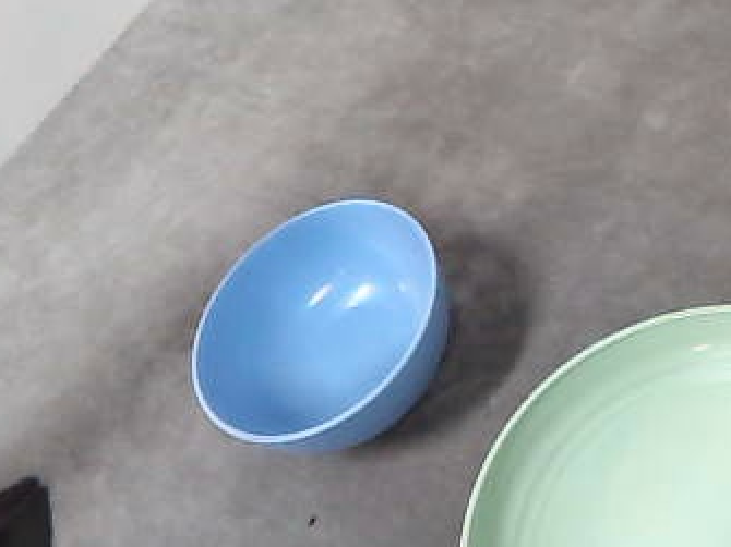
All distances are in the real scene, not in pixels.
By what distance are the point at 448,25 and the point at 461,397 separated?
0.920ft

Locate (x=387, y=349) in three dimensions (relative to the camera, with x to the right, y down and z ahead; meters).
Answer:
(0.011, 0.039, 0.504)

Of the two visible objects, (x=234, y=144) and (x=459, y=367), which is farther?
(x=234, y=144)

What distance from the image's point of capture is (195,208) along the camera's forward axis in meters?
0.663

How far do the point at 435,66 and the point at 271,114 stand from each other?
12.6 cm

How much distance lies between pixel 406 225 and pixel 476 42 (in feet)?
0.601

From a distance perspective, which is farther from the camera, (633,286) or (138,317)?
(138,317)

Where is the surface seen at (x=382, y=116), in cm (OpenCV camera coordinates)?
(1.1, -9.9, 62.1)

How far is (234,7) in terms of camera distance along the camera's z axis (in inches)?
31.01

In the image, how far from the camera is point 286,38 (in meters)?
0.725

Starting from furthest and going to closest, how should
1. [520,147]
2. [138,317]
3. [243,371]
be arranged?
[138,317] → [520,147] → [243,371]

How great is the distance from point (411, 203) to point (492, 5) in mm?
157

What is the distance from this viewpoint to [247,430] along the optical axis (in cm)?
46.3

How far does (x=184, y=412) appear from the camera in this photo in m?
0.559

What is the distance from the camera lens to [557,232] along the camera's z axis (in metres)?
0.497

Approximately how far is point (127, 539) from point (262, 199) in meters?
0.225

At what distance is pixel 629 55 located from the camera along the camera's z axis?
542mm

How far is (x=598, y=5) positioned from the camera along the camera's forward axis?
57.7 centimetres

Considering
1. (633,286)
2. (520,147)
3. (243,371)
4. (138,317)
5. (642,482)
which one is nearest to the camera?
(642,482)

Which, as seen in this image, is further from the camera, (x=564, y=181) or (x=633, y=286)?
(x=564, y=181)

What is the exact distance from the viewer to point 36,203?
0.764 meters

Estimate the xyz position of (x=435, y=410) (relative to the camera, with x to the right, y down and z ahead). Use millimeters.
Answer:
(34, 66, 473)

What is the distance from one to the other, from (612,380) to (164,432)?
10.34 inches
